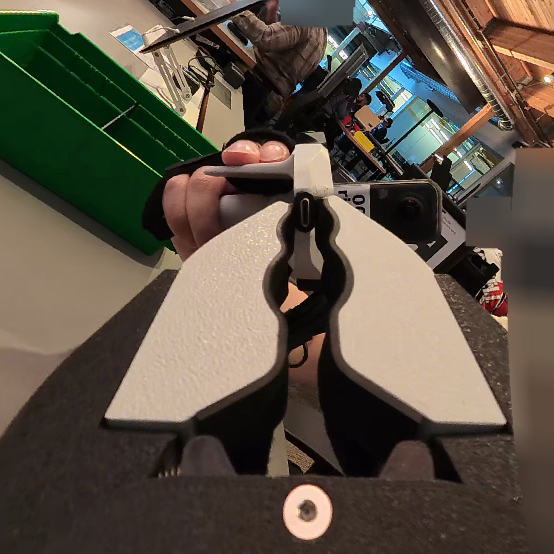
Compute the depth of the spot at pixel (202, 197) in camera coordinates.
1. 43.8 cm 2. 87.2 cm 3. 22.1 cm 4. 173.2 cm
3
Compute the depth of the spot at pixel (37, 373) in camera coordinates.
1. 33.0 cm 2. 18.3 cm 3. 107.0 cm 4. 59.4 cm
1
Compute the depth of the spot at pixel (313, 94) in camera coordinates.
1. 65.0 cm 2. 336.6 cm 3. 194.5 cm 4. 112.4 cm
3
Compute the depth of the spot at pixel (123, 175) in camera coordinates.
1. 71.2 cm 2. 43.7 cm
2
